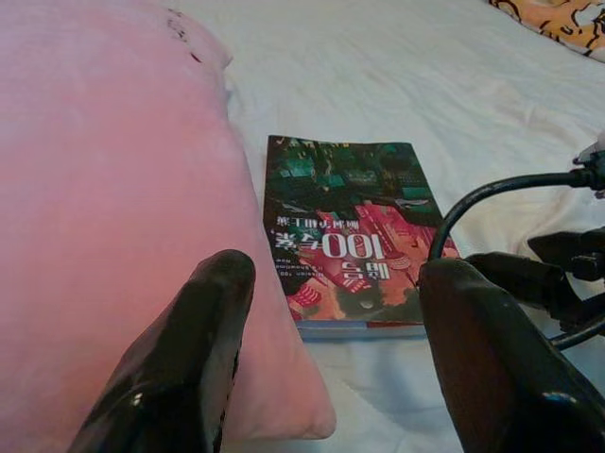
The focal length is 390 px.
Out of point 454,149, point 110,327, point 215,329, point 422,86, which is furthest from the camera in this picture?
point 422,86

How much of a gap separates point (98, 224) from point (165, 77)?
118 millimetres

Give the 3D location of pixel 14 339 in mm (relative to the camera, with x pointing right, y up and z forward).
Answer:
(-98, -38, 129)

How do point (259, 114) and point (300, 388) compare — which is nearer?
point (300, 388)

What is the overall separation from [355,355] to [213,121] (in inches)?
6.59

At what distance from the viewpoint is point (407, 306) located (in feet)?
0.83

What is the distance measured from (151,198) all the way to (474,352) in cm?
14.7

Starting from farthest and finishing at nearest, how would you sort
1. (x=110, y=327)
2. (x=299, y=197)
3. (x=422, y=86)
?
(x=422, y=86)
(x=299, y=197)
(x=110, y=327)

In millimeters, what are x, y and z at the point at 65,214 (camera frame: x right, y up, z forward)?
(-96, 5, 153)

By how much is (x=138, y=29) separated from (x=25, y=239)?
0.593ft

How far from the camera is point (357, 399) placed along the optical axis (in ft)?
0.74

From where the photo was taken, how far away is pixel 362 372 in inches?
9.22

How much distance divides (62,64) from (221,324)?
8.28 inches

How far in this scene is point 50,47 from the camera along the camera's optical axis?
218 mm

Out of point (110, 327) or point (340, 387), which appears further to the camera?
point (340, 387)

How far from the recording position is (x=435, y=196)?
0.34 meters

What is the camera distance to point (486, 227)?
0.31 m

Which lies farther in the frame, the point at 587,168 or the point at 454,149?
the point at 454,149

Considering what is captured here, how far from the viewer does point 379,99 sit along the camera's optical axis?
1.523ft

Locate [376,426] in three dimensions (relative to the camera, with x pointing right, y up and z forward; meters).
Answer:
(0.041, -0.116, 0.223)

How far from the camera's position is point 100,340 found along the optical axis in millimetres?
136

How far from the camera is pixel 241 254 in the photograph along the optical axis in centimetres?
10.5
